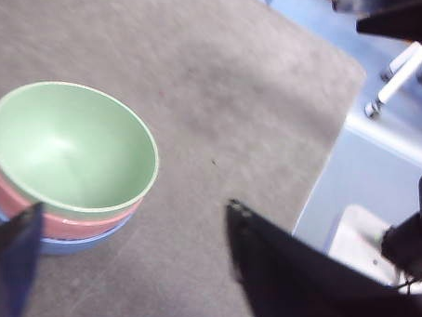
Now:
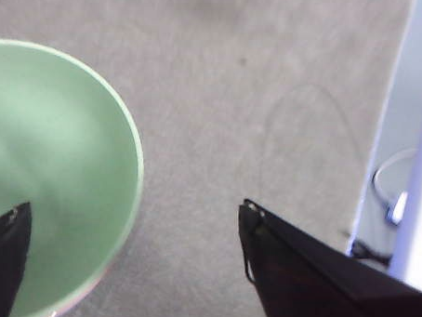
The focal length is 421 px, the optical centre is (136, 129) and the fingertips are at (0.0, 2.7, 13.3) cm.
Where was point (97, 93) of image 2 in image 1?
[135, 133]
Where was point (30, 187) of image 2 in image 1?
[73, 181]
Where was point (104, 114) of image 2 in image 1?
[136, 146]
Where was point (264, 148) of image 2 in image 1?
[218, 215]
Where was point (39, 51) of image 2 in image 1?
[104, 98]
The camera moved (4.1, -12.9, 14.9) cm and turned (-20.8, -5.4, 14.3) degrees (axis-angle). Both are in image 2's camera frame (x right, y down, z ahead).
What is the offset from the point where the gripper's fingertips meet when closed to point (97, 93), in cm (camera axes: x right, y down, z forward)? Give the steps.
In image 1: (135, 133)
Lens distortion: small
Corrected for the turn = (135, 133) rotated by (20.8, 5.4, -14.3) degrees = (157, -30)
Disparity in y = -30 − 93 = -123 px
Pixels from centre = -30 − 129 = -159 px
Depth = (focal length × move down − pixels from centre × move ahead) ÷ disparity = (421 × (-12.9) − (-159) × 14.9) ÷ (-123) = (-5430.9 − (-2369.1)) ÷ (-123) = -3061.8 ÷ (-123) = 24.9 cm
Right of the camera = (x − centre x) × depth ÷ focal length = (97 − 136) × 24.9 ÷ 421 = -2.3 cm
Down from the camera = (y − centre y) × depth ÷ focal length = (93 − 129) × 24.9 ÷ 421 = -2.1 cm
From the fingertips = (right, down, depth) − fingertips = (-2.3, -2.1, 24.9) − (0.0, 2.7, 13.3) = (-2.3, -4.8, 11.6) cm
Between the fingers? no
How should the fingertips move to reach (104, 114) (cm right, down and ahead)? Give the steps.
In image 1: (136, 146)
Lens distortion: small
Corrected for the turn = (136, 146) rotated by (20.8, 5.4, -14.3) degrees = (161, -16)
Disparity in y = -16 − 114 = -130 px
Pixels from centre = -16 − 129 = -145 px
Depth = (focal length × move down − pixels from centre × move ahead) ÷ disparity = (421 × (-12.9) − (-145) × 14.9) ÷ (-130) = (-5430.9 − (-2160.5)) ÷ (-130) = -3270.4 ÷ (-130) = 25.2 cm
Right of the camera = (x − centre x) × depth ÷ focal length = (104 − 136) × 25.2 ÷ 421 = -1.9 cm
Down from the camera = (y − centre y) × depth ÷ focal length = (114 − 129) × 25.2 ÷ 421 = -0.9 cm
From the fingertips = (right, down, depth) − fingertips = (-1.9, -0.9, 25.2) − (0.0, 2.7, 13.3) = (-1.9, -3.6, 11.9) cm
Between the fingers? no
